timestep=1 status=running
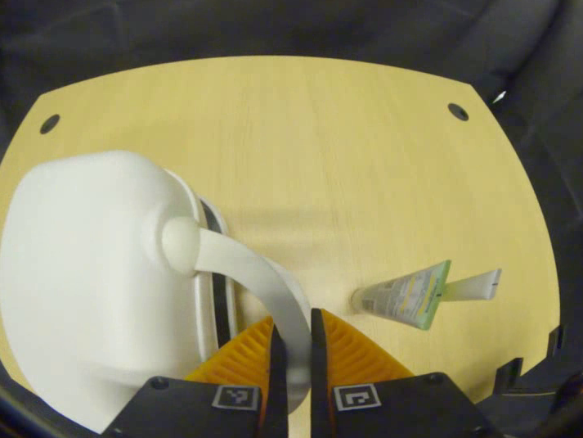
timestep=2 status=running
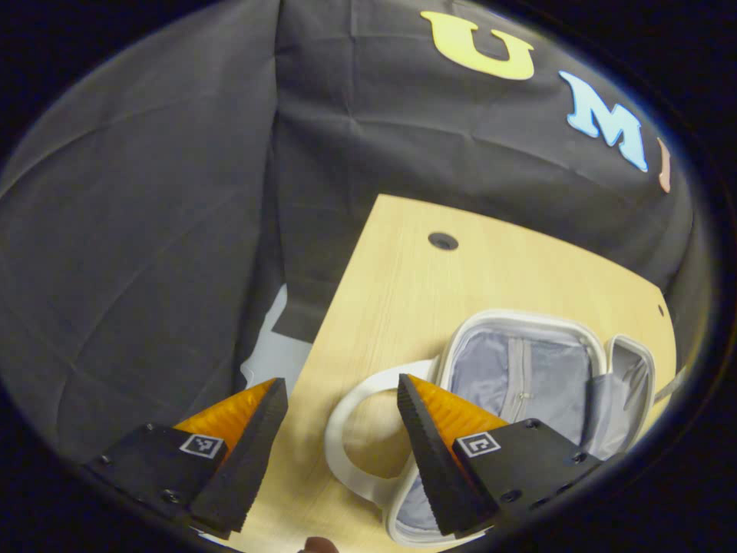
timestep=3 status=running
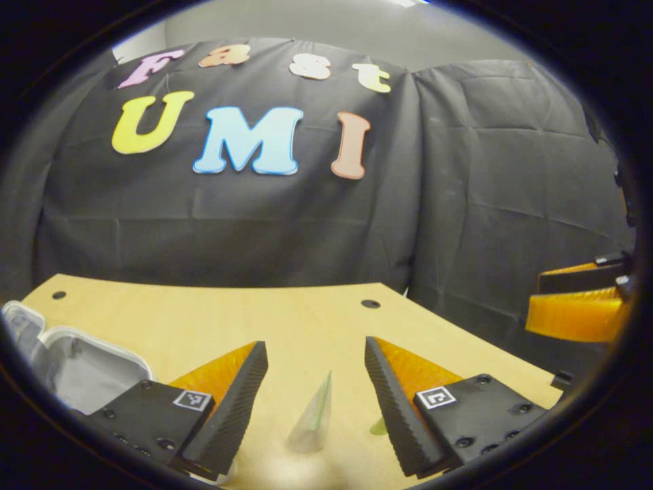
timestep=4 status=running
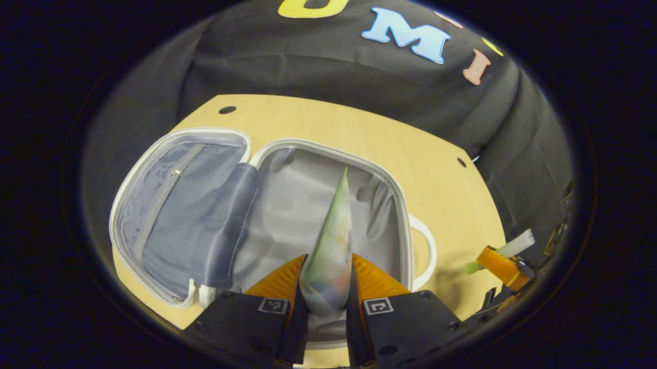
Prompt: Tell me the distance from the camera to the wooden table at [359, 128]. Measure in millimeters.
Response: Approximately 529 millimeters.

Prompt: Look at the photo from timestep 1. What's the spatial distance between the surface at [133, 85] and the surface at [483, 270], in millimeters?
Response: Around 910 millimeters, point to point.

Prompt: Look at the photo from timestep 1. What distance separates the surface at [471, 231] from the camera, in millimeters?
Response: Estimated at 427 millimeters.

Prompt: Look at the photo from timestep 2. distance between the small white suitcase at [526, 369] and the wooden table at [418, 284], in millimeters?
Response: They're about 225 millimeters apart.

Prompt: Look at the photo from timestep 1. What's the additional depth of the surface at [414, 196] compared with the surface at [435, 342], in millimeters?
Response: About 108 millimeters.

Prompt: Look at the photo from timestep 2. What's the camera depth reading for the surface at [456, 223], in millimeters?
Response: Around 571 millimeters.

